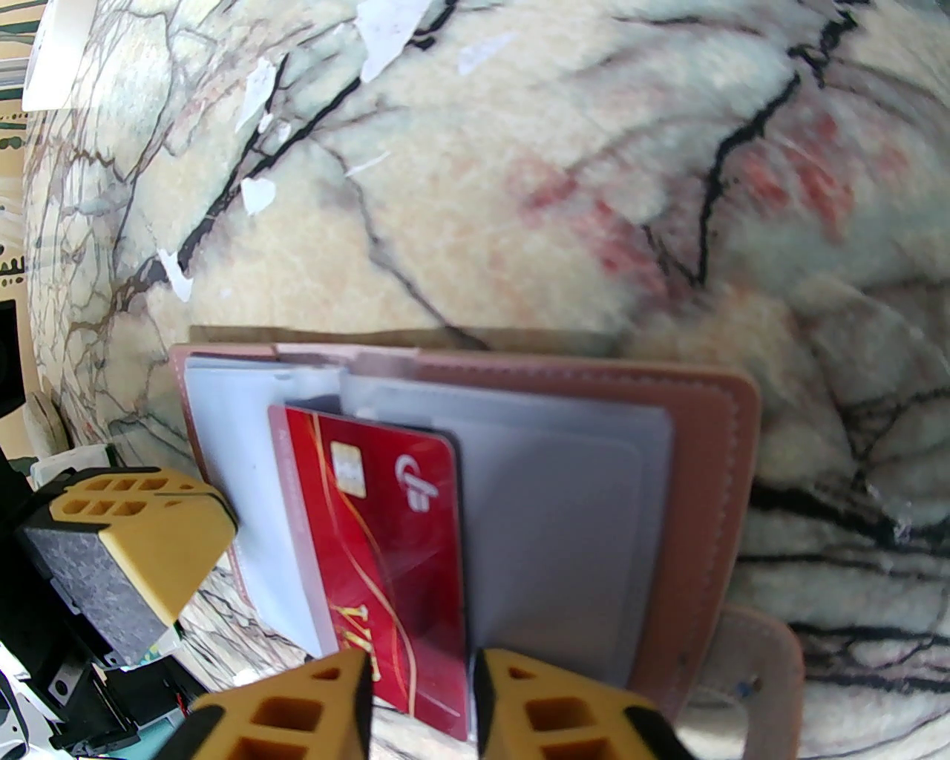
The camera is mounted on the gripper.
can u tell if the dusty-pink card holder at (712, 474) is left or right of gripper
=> My answer: right.
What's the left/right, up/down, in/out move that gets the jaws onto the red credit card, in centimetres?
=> Estimate: 1.1 centimetres to the left, 1.1 centimetres up and 1.7 centimetres forward.
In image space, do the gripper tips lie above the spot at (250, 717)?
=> Yes.
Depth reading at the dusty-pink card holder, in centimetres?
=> It's roughly 6.3 centimetres from the lens.
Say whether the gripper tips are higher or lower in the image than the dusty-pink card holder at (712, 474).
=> In the image, the gripper tips appear lower than the dusty-pink card holder at (712, 474).
